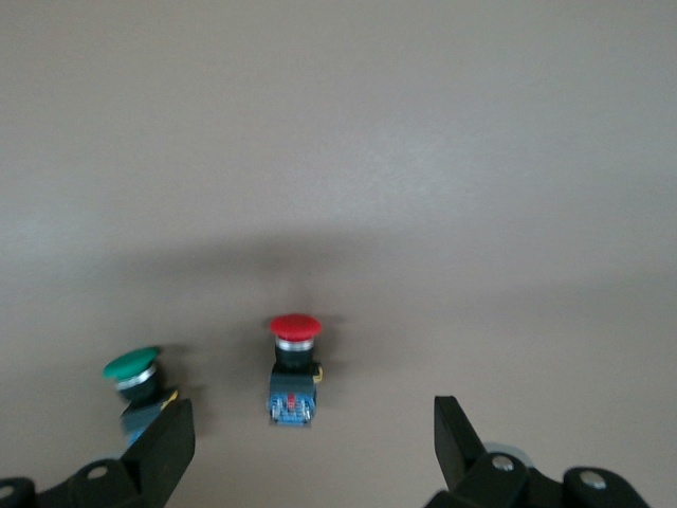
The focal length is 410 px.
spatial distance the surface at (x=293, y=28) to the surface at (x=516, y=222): 22.5 centimeters
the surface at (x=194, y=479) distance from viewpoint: 33.9 centimeters
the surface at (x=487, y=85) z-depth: 30.8 centimeters
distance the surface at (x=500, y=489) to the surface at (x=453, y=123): 27.1 centimeters
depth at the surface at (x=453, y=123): 31.1 centimeters
